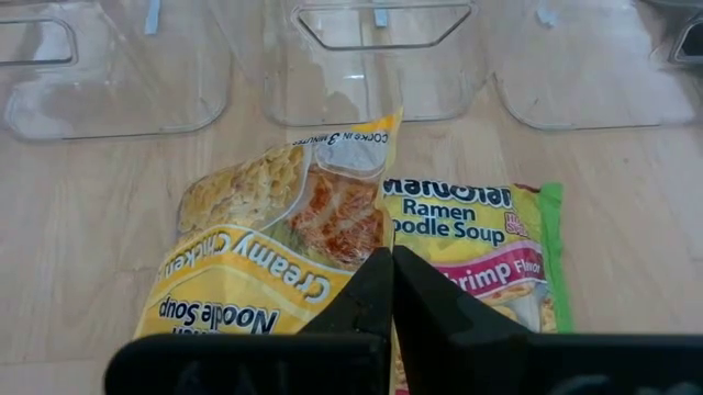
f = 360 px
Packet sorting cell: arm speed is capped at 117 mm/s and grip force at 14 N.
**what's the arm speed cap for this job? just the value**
117 mm/s

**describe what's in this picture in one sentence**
Two yellow packets of ramen noodle soup lie on a light wood surface near three clear plastic containers, with a black gripper in the foreground.

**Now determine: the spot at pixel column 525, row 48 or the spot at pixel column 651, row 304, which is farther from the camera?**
the spot at pixel column 525, row 48

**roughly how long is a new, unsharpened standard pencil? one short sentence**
A new standard pencil is about 19 cm long.

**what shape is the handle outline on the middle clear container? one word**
Trapezoid

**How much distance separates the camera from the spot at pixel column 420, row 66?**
25.7 centimeters

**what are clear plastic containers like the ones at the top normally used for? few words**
Storing or sorting items

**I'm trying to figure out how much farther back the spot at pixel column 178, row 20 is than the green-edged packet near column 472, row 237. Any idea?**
10.4 centimeters

